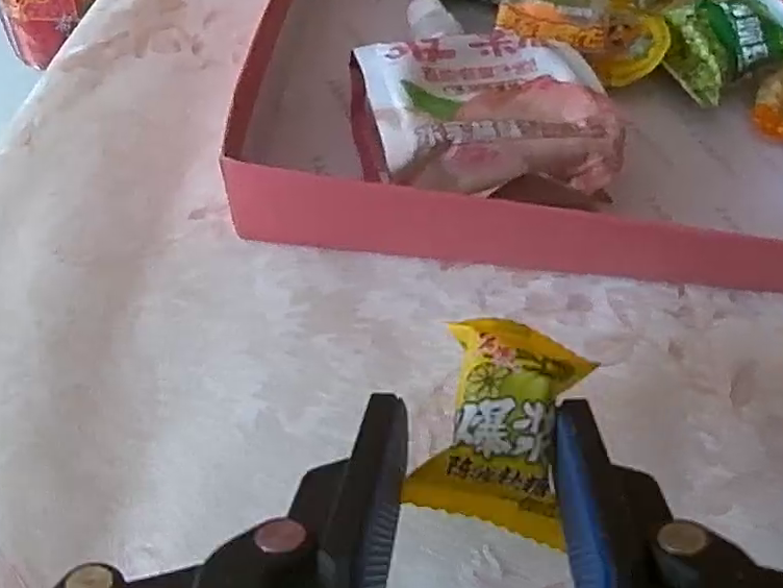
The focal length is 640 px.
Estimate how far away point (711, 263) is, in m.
0.17
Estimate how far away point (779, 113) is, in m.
0.23
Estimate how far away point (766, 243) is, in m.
0.16
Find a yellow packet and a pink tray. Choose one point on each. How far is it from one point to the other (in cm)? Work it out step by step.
Yellow packet: at (496, 468), depth: about 11.1 cm
Pink tray: at (709, 204), depth: about 20.6 cm
Difference across the image: about 9.4 cm
Depth difference = 20.6 - 11.1 = 9.5 cm
Total distance = sqrt(difference across the image^2 + depth difference^2) = sqrt(9.4^2 + 9.5^2) = 13.4 cm
